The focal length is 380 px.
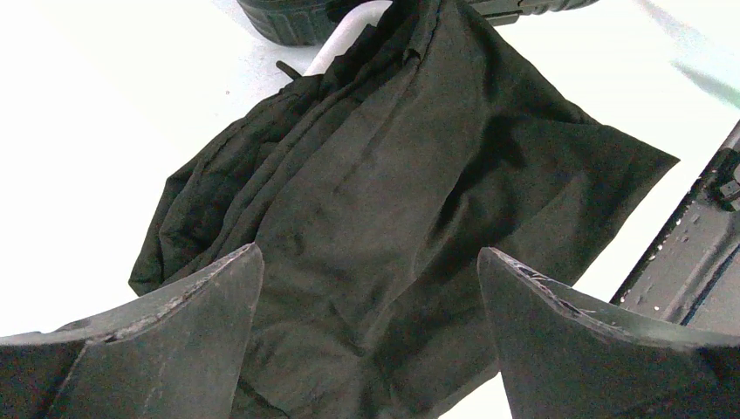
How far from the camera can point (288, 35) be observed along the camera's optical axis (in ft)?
1.213

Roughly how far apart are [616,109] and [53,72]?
635mm

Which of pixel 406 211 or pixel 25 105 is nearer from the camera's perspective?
pixel 406 211

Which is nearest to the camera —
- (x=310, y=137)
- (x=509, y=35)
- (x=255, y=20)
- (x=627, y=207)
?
(x=310, y=137)

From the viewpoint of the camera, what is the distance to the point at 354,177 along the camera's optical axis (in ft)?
0.702

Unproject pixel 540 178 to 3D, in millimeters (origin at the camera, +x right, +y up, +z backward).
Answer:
(118, 22, -262)

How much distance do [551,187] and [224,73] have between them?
0.360 m

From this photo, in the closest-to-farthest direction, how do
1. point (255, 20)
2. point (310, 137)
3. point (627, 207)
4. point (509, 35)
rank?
1. point (310, 137)
2. point (627, 207)
3. point (255, 20)
4. point (509, 35)

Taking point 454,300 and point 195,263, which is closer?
point 195,263

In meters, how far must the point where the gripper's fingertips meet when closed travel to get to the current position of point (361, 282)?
0.101

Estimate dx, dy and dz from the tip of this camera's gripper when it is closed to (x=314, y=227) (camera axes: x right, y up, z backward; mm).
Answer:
(-31, 8, -66)

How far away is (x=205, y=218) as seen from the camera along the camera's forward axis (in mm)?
240

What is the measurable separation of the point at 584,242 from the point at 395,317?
0.141 metres

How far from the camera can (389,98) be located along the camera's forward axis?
214 millimetres

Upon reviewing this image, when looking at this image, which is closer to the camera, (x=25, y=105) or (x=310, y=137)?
(x=310, y=137)

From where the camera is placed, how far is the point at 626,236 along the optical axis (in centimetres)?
38.3

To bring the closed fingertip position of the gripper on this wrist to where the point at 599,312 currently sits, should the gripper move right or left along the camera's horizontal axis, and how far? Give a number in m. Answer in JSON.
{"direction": "right", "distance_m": 0.053}

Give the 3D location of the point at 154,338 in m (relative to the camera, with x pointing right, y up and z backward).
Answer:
(-0.045, -0.026, -0.076)

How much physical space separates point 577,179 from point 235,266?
0.778 ft

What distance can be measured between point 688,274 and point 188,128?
54.6 centimetres

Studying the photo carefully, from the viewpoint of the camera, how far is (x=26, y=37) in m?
0.438

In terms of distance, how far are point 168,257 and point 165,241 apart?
0.42 inches

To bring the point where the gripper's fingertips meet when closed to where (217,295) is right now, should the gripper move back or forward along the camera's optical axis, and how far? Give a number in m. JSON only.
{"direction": "back", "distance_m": 0.043}

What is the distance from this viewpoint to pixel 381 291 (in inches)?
9.89

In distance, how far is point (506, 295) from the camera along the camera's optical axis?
0.115 metres

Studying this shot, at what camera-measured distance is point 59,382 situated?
0.055m

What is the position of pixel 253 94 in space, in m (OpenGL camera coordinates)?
(-0.132, 0.129, -0.416)
